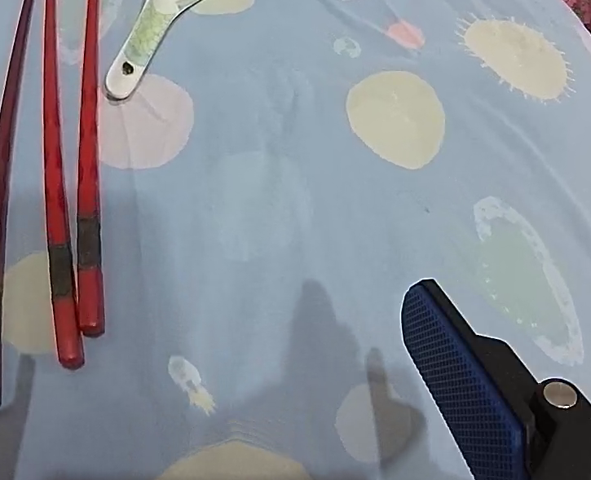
point-to-point distance the surface at [329, 138]–the surface at [518, 373] - 13.0 cm
depth difference (the surface at [33, 463] farther than the surface at [518, 373]) - 3.6 cm
the surface at [160, 196] z-depth - 17.2 cm
nearer the camera, the surface at [461, 15] or the surface at [452, 125] - The surface at [452, 125]
the surface at [329, 138] z distance from camera - 19.5 cm
